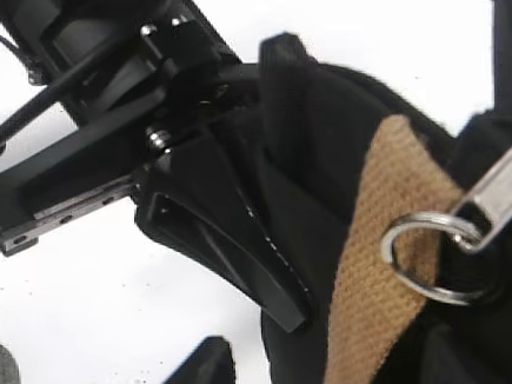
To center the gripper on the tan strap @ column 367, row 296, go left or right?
Going by the photo, right.

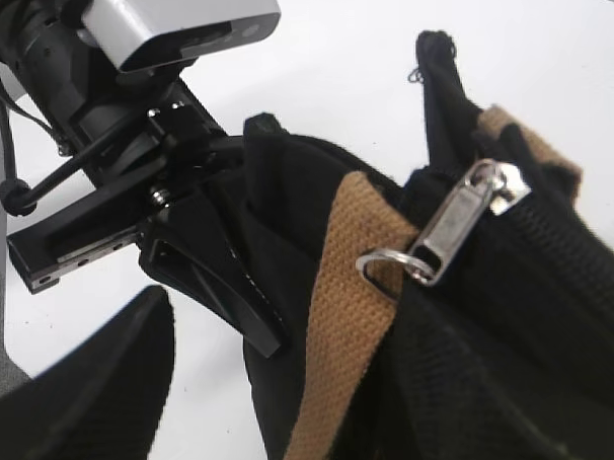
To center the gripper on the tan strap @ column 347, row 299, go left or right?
Going by the photo, right.

